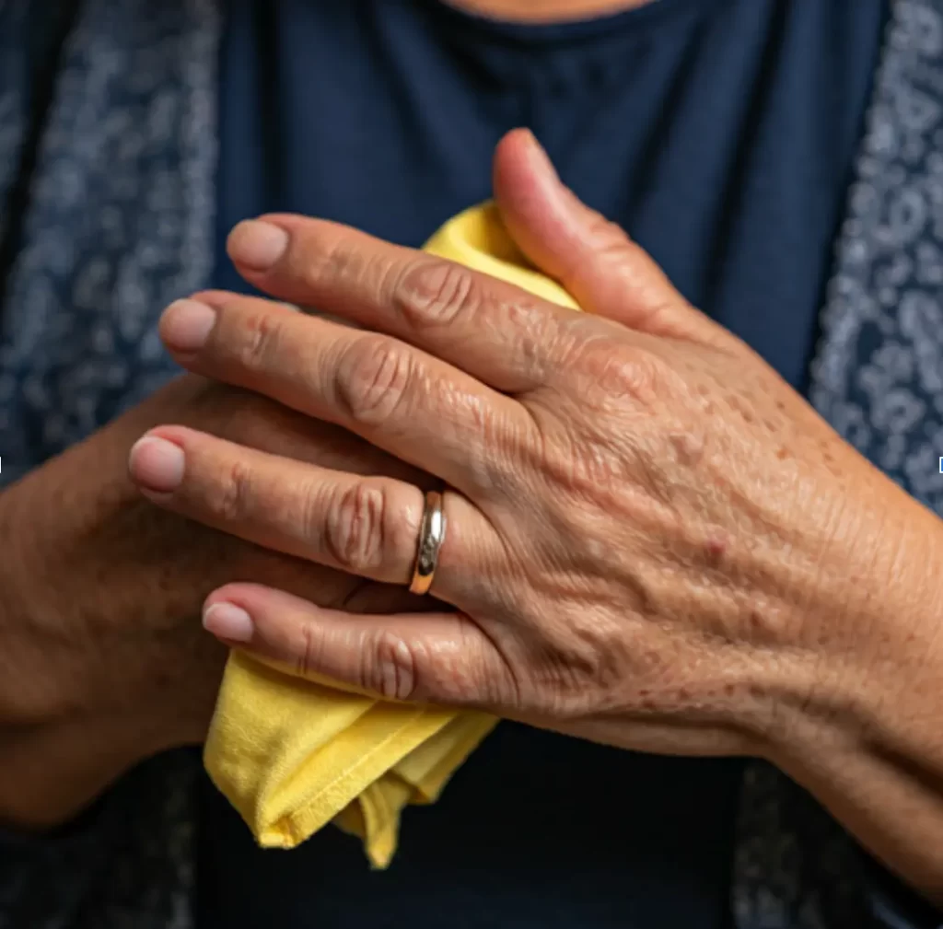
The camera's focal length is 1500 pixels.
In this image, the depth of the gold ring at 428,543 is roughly 305 mm.
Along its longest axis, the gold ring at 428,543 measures 22 mm.
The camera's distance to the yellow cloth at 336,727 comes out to 314 mm.
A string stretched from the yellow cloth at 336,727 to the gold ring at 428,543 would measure 45 mm.
